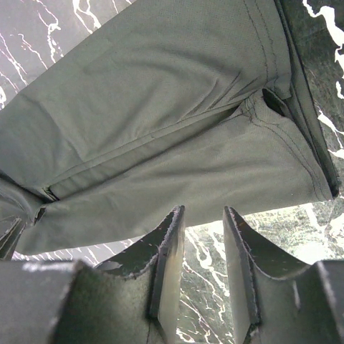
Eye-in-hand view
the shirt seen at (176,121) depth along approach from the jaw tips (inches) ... 5.3
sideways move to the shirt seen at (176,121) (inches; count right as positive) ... -1.1
